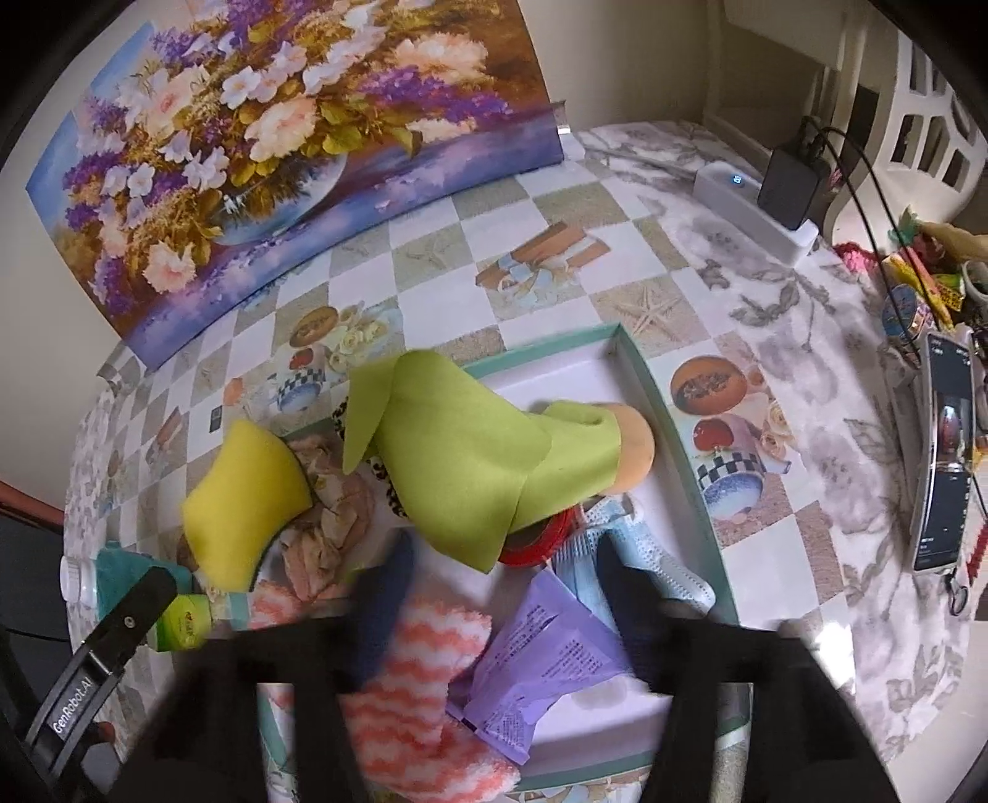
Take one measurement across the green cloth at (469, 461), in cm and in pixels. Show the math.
True size ≈ 7.8 cm
Endpoints: (440, 552), (493, 392)
Apparent size = √((493 - 440)² + (552 - 392)²) = 169 px
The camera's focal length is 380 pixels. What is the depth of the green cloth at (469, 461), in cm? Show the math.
Distance = focal length · true size / apparent size = 380 · 7.8 / 169 = 17.5 cm
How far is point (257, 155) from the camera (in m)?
0.228
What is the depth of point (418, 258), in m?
0.290
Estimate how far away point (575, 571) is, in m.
0.173
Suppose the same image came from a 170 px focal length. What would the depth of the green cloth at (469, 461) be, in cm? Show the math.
Distance = focal length · true size / apparent size = 170 · 7.8 / 169 = 7.8 cm
